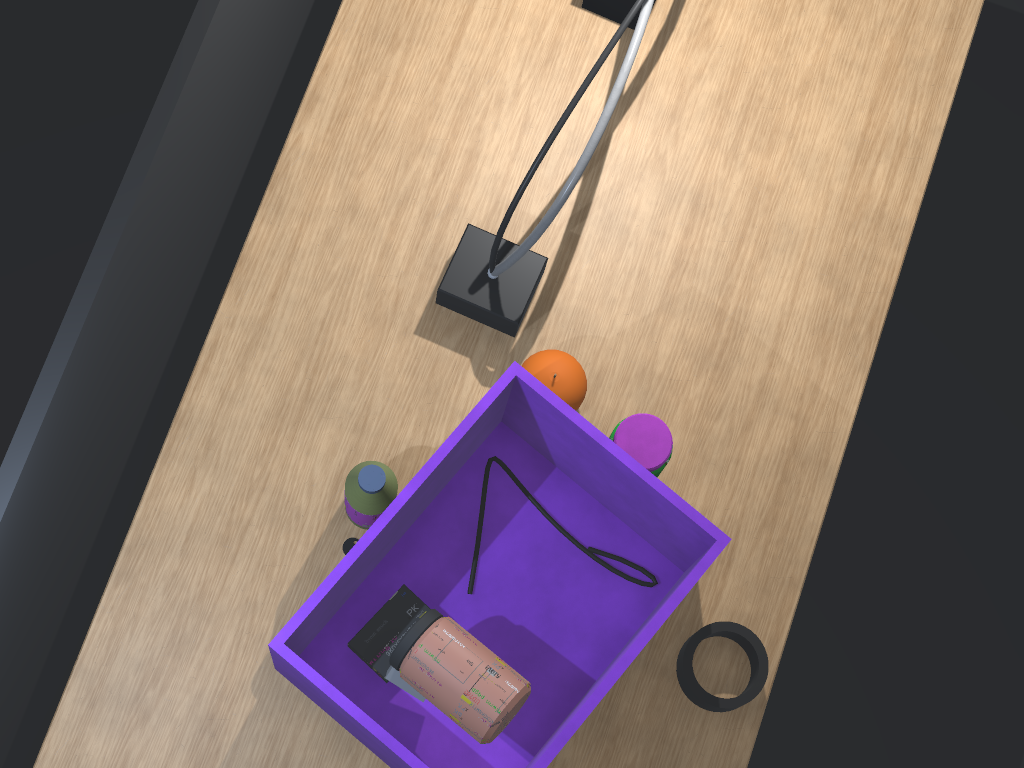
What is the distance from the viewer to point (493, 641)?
2.351 metres

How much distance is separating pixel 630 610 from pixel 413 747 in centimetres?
29.5

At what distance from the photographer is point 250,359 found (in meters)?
2.413

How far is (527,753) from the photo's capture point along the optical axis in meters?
2.323

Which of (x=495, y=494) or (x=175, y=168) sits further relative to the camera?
(x=495, y=494)

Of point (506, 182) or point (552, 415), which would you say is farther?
point (506, 182)

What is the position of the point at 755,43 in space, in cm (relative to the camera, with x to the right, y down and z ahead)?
(30.4, -42.5, 256.4)

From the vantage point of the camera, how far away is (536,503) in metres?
2.389

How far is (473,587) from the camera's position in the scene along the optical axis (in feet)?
7.758

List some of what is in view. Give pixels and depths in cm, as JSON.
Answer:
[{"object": "box", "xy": [387, 630], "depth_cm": 231.6}]

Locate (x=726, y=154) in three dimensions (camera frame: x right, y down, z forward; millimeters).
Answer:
(264, -282, 2524)

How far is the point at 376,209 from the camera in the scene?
97.29 inches

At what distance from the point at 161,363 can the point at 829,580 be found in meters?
1.247

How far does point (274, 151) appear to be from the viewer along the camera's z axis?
2.722 metres

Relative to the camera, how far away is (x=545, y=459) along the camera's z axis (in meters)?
2.409

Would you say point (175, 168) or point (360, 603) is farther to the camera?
point (360, 603)

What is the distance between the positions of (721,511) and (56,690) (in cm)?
84.5

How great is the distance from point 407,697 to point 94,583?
1.494 feet
